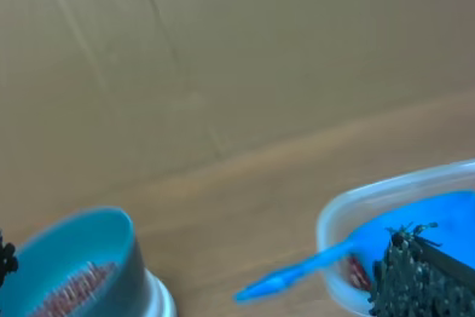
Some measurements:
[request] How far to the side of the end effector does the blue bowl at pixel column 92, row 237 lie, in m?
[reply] About 0.111 metres left.
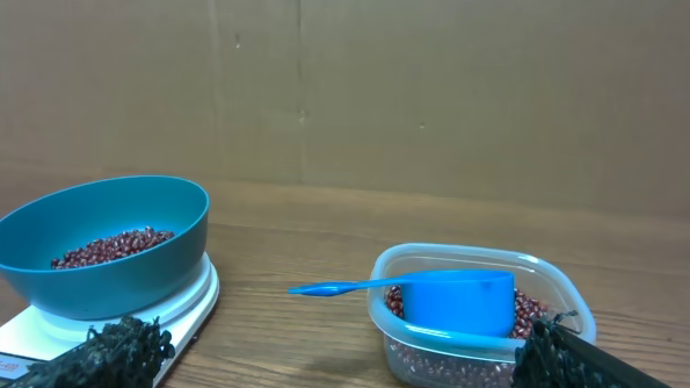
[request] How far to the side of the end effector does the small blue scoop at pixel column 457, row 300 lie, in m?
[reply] About 0.076 metres right.
